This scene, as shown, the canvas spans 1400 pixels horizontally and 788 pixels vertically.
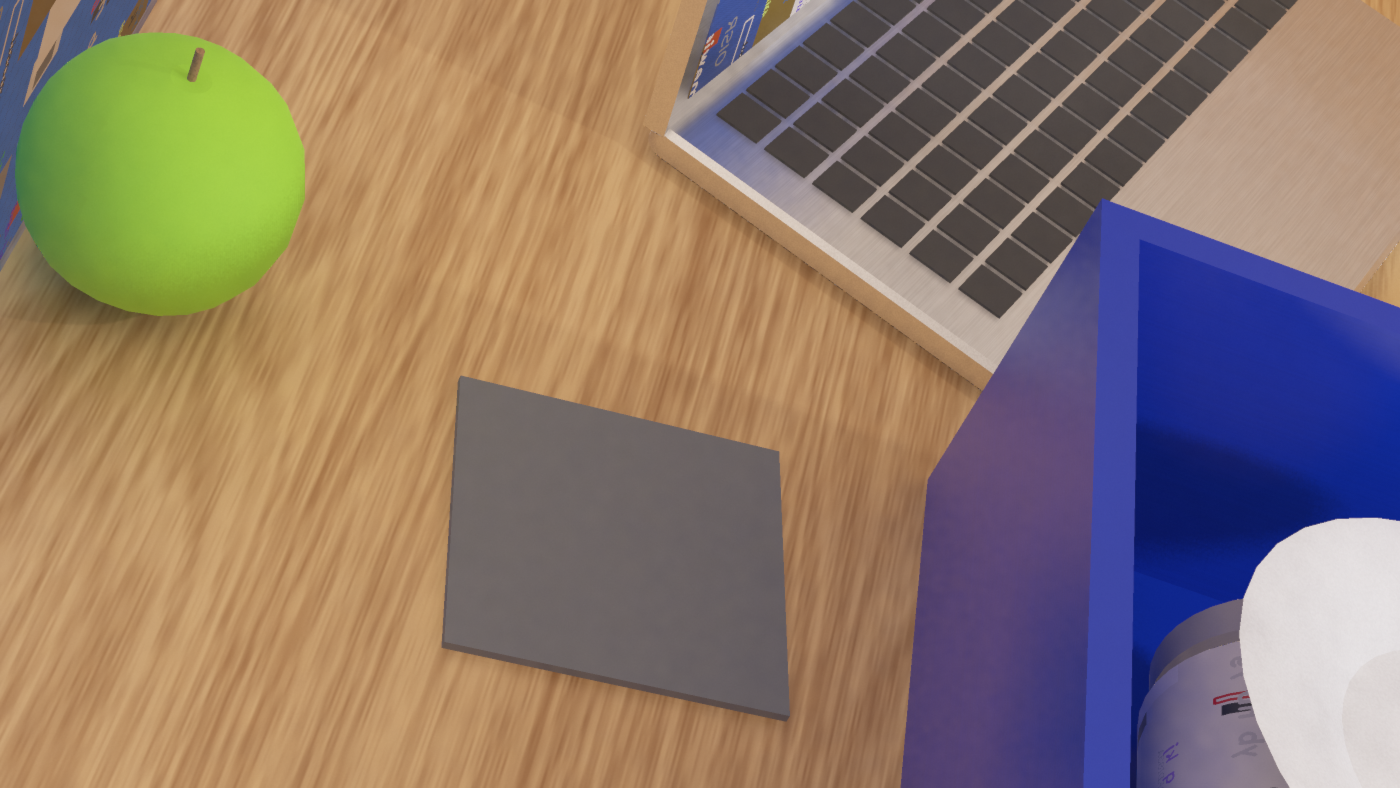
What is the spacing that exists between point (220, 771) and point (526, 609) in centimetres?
10.3

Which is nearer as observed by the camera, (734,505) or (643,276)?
(734,505)

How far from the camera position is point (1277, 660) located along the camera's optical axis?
0.75m

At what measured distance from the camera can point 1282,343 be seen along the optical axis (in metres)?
0.82

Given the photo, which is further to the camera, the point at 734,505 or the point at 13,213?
the point at 13,213

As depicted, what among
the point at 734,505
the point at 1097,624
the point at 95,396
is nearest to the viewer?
the point at 1097,624

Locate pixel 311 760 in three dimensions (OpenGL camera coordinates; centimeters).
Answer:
(-9.6, -9.1, -74.5)

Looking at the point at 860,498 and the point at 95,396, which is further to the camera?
the point at 860,498

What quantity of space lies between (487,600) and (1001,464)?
14.5 centimetres

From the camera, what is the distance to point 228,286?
31.50 inches

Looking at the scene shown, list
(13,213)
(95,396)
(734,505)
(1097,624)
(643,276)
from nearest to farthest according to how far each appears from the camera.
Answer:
(1097,624), (95,396), (734,505), (643,276), (13,213)

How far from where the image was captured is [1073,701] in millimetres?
689

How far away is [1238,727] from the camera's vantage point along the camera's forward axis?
770 mm

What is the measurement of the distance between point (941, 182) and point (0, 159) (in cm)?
53.4

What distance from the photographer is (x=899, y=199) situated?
37.56 inches

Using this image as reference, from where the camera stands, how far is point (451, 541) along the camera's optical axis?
80.5 centimetres

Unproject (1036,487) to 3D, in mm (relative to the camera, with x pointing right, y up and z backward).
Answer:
(87, -24, -777)

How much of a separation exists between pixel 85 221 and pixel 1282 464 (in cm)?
34.0

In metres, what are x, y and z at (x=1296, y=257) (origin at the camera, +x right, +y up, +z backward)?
(0.201, 0.046, -1.008)

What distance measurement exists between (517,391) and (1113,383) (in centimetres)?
18.2

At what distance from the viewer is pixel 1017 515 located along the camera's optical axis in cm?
78.5

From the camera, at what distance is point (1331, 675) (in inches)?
30.22

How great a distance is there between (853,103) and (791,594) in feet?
0.68
